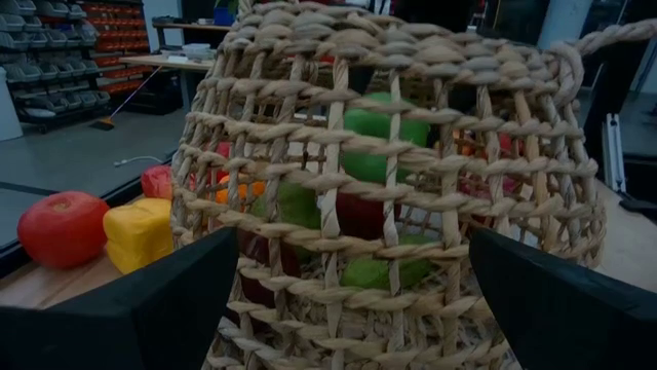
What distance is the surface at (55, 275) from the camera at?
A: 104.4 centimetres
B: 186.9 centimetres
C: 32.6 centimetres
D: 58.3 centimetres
C: 32.6 centimetres
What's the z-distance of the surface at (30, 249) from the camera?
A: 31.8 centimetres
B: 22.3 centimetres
A: 31.8 centimetres
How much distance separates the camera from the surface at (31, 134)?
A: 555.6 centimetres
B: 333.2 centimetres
B: 333.2 centimetres
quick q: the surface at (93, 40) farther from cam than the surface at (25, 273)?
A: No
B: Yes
B: Yes
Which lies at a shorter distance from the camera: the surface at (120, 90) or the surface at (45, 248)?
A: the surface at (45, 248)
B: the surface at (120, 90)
A: the surface at (45, 248)
